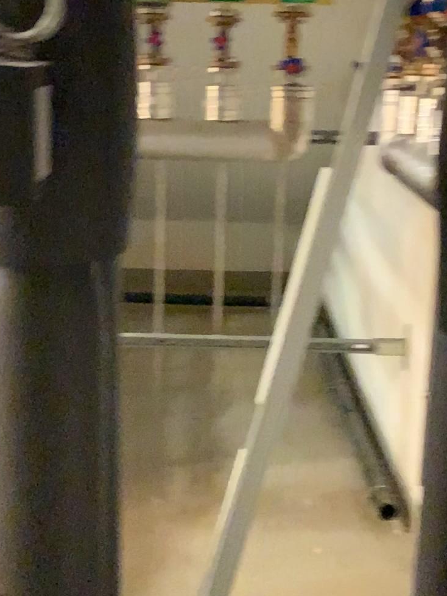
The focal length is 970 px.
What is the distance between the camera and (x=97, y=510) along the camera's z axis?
4.23 ft

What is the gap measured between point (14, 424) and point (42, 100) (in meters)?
0.44

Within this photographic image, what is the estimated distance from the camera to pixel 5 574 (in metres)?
1.23

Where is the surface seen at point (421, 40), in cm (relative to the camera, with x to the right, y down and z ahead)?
(42, -54, 203)

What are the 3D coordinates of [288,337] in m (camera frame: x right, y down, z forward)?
(0.14, 0.09, 2.11)

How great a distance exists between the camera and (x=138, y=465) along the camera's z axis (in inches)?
142

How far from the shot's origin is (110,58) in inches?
42.7

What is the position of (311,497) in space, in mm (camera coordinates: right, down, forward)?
(307, 691, 3374)

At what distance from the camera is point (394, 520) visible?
10.7 ft

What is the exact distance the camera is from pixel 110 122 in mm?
1101

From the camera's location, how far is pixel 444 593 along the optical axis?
155cm

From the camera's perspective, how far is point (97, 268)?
1.24 metres

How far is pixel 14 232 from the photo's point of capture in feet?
3.36
